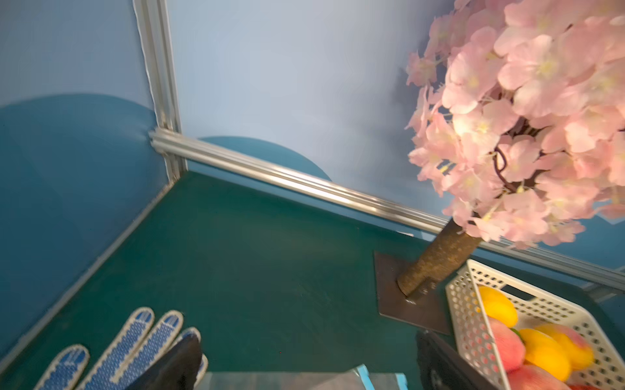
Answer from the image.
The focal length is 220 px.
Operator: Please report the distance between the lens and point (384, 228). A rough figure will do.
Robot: Estimated at 0.54 m.
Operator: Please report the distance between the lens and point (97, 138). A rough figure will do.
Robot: Estimated at 0.34 m.
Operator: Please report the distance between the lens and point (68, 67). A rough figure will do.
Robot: Estimated at 0.28 m.
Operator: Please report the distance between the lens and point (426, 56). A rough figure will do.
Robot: Estimated at 0.32 m.
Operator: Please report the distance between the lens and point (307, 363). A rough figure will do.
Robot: Estimated at 0.31 m.
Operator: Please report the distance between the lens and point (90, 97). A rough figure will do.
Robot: Estimated at 0.32 m.
